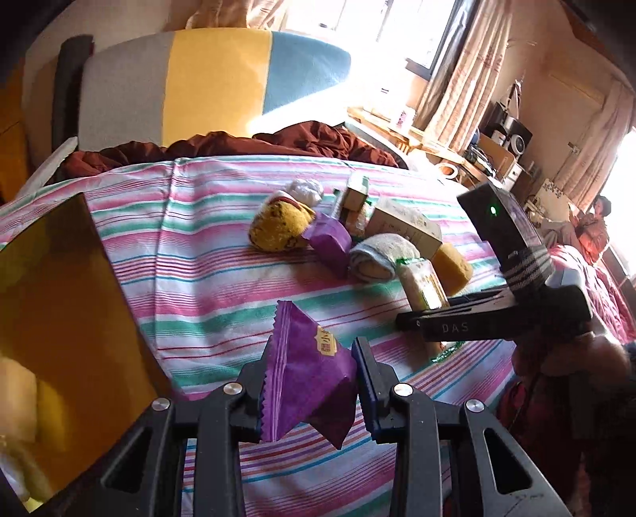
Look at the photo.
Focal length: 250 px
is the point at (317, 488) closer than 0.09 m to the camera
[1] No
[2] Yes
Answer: 1
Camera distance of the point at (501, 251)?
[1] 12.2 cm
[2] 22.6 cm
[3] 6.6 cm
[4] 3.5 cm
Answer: 1
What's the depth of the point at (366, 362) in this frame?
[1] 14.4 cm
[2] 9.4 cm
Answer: 2
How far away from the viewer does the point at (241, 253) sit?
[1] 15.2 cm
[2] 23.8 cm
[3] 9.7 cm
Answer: 2
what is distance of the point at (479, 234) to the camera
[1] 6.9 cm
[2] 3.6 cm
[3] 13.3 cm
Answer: 3
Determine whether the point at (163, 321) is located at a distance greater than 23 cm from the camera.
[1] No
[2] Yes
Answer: 1
